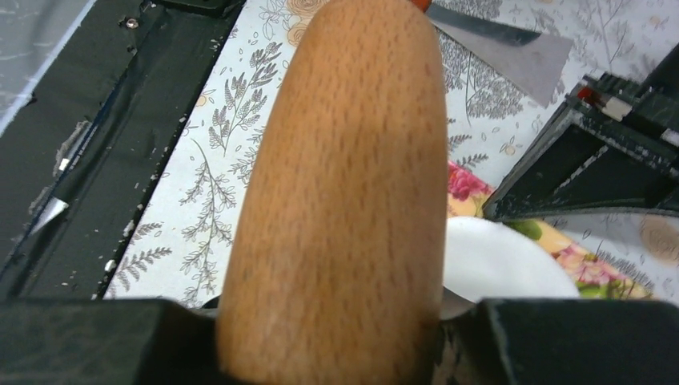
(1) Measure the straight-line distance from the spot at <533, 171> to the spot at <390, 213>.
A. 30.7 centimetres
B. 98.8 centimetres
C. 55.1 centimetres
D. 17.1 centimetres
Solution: D.
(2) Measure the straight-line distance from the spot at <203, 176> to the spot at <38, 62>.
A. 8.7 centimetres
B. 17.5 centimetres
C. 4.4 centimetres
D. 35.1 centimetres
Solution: B.
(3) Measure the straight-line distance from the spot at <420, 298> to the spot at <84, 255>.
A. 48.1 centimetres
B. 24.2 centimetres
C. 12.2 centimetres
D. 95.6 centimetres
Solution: B.
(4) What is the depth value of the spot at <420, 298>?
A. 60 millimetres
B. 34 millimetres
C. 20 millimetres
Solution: A.
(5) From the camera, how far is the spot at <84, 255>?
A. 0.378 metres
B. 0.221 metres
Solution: B.
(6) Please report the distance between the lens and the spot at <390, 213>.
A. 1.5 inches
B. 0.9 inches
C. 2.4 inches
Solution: C.
